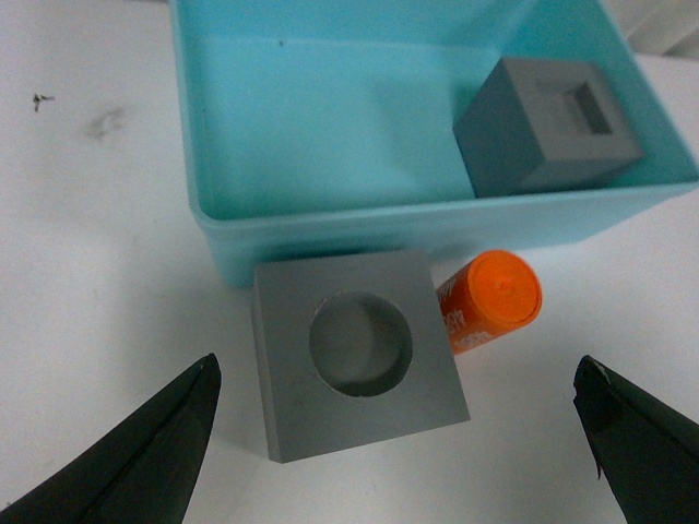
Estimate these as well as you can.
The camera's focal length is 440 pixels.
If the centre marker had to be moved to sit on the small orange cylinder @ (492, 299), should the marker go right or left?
Right.

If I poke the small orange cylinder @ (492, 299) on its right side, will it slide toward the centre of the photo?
Yes.

